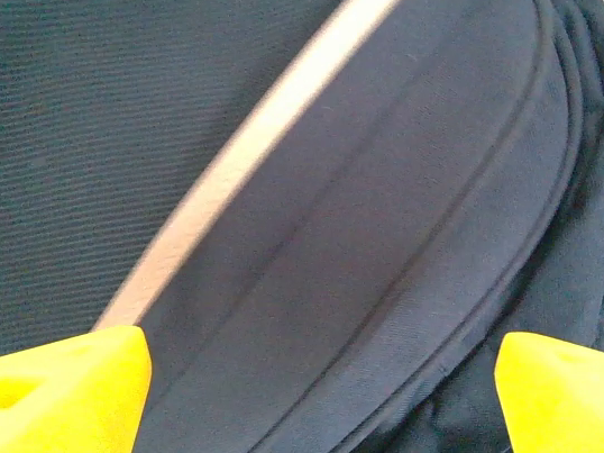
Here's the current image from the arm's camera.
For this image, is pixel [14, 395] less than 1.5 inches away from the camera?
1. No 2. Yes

1

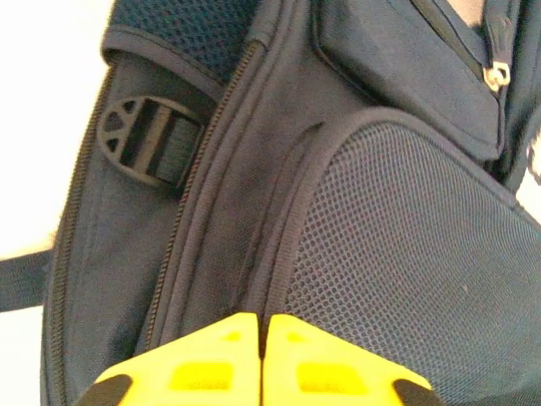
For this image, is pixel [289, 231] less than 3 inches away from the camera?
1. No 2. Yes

1

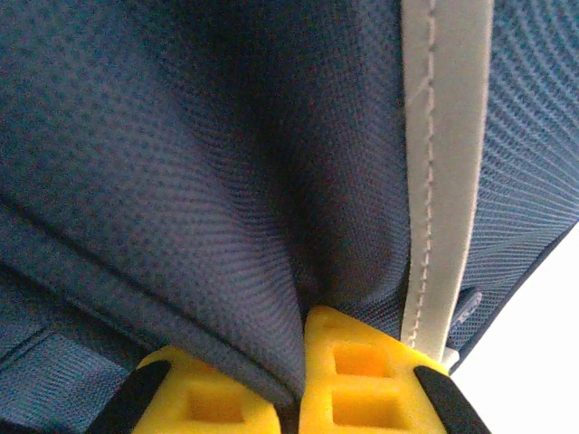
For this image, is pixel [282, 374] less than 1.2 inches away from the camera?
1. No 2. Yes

1

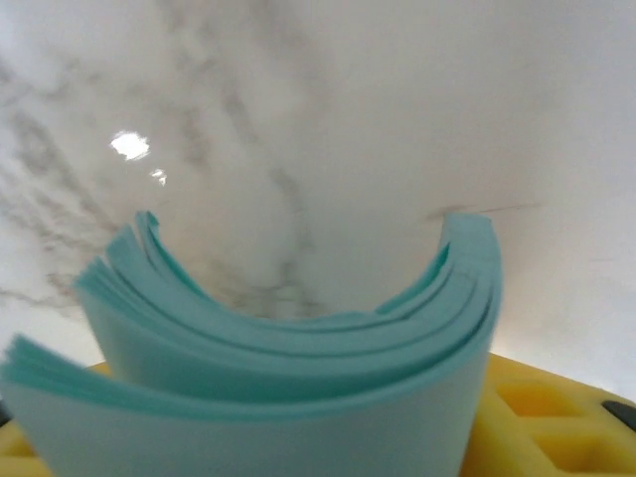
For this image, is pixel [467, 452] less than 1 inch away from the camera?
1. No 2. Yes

1

